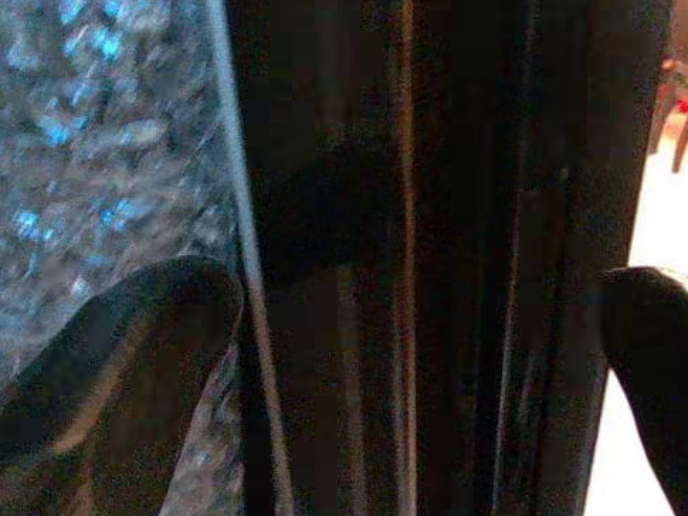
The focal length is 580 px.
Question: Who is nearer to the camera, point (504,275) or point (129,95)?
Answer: point (129,95)

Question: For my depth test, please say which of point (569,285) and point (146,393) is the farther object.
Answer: point (569,285)

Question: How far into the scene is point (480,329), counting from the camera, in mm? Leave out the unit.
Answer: 125

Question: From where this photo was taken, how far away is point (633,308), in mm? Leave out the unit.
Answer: 90

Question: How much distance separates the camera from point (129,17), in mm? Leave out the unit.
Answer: 87

